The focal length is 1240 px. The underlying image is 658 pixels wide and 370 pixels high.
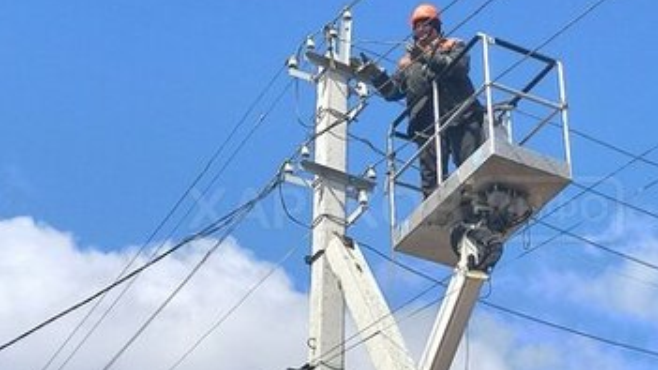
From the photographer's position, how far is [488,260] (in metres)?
10.8

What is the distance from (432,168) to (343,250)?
1.18 metres

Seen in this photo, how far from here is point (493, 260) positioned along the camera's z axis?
10.8m

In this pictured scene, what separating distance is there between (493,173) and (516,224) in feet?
1.95

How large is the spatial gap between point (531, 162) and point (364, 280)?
1856 mm

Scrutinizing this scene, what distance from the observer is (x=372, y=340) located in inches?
416

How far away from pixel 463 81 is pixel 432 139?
2.50ft

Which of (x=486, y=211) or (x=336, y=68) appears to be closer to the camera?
(x=486, y=211)

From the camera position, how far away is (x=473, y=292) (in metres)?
10.7

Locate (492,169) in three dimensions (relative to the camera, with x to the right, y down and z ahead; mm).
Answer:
(1397, -129, 10564)

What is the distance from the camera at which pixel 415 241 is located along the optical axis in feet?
37.6

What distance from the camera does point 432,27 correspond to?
40.5 feet

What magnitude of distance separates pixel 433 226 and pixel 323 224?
116 cm

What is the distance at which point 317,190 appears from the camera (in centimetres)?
1216

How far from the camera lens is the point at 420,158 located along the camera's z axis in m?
11.9

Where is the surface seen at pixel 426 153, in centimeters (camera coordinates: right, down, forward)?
(94, -31, 1190)

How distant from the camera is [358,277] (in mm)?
11194

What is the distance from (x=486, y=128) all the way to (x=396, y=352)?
230 centimetres

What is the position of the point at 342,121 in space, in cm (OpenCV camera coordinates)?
(13, -65, 1264)

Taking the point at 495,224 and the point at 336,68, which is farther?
the point at 336,68
